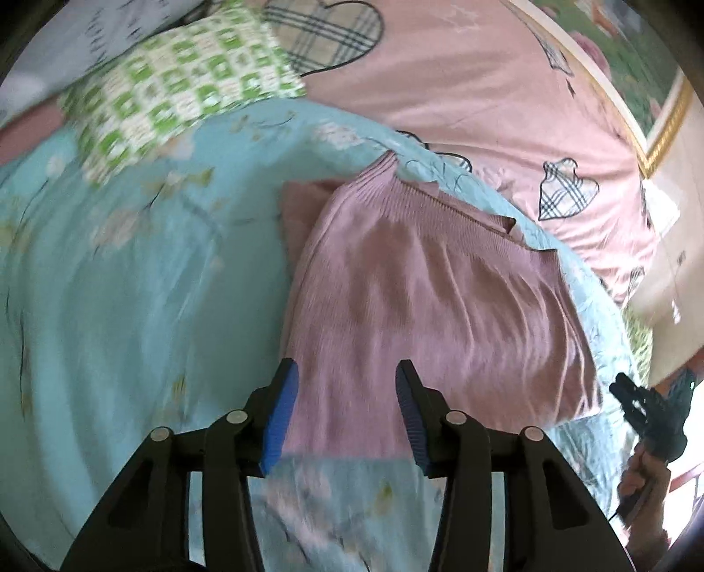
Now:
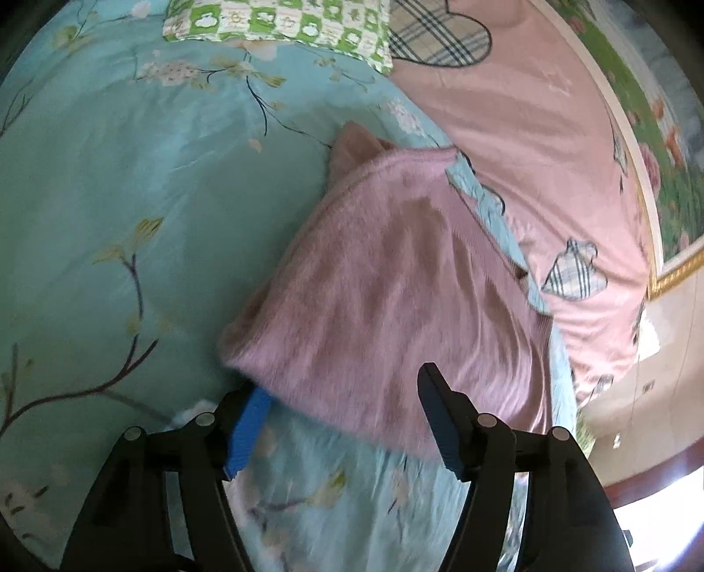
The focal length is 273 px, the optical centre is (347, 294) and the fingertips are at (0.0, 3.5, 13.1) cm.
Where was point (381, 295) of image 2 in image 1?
[363, 358]
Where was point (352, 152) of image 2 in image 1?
[299, 217]
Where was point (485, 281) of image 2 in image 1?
[470, 262]
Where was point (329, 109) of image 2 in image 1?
[264, 173]
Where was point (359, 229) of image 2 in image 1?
[325, 312]
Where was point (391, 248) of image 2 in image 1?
[359, 310]
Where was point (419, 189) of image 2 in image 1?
[373, 214]
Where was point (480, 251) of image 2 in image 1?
[456, 234]
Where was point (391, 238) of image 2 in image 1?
[356, 300]
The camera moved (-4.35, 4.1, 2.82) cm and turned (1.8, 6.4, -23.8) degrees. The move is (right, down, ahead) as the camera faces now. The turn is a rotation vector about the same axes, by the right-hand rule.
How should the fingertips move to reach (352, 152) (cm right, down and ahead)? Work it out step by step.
In image 1: (299, 217)
Lens distortion: too large to triangulate
Depth ~ 21.3 cm
Right of the camera ~ 0.4 cm
Down from the camera ~ -12.3 cm
Offset = (right, down, depth) - fingertips = (0.4, -12.3, 21.3) - (0.0, 3.5, 13.1) = (0.4, -15.8, 8.2) cm
Between the fingers? no
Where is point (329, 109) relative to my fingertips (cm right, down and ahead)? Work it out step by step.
In image 1: (264, 173)
Lens distortion: too large to triangulate
Depth ~ 23.8 cm
Right of the camera ~ -1.9 cm
Down from the camera ~ -19.4 cm
Offset = (right, down, depth) - fingertips = (-1.9, -19.4, 23.8) - (0.0, 3.5, 13.1) = (-1.9, -22.9, 10.7) cm
Between the fingers? no
